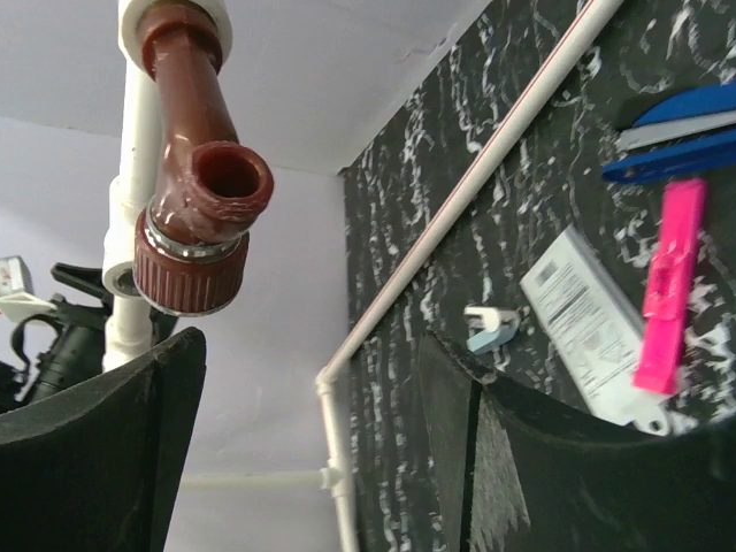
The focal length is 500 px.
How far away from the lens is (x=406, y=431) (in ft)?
2.294

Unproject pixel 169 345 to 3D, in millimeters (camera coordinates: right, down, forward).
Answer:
(-50, 18, 122)

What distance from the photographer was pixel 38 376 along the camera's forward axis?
1.327 feet

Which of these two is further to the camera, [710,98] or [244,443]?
[244,443]

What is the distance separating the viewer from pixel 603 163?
1.499 ft

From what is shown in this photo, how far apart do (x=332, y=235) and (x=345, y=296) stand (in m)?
0.131

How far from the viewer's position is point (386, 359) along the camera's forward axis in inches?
30.35

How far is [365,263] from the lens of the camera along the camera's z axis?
2.874ft

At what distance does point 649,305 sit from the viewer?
1.278 ft

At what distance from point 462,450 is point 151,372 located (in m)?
0.067

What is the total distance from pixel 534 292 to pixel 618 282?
91 mm

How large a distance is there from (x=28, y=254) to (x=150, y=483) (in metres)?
0.837

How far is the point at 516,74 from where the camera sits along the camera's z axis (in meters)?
0.576

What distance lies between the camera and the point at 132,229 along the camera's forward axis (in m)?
0.271

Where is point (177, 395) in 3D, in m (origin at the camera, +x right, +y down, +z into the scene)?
(-0.047, 0.029, 0.119)

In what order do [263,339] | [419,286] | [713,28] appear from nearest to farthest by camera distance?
[713,28] < [419,286] < [263,339]

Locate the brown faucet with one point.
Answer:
[196,173]
